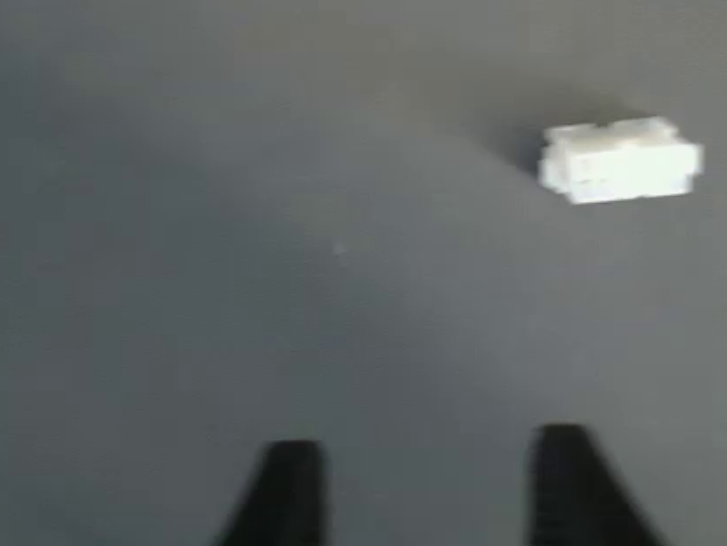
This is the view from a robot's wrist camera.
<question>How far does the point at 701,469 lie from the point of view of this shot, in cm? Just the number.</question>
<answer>25.6</answer>
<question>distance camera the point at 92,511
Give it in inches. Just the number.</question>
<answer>10.1</answer>
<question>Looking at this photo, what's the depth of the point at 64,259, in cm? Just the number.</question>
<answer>23.5</answer>
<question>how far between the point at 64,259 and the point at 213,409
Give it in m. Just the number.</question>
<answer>0.048</answer>
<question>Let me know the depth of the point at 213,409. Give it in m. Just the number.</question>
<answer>0.248</answer>
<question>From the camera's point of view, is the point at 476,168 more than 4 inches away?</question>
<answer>Yes</answer>
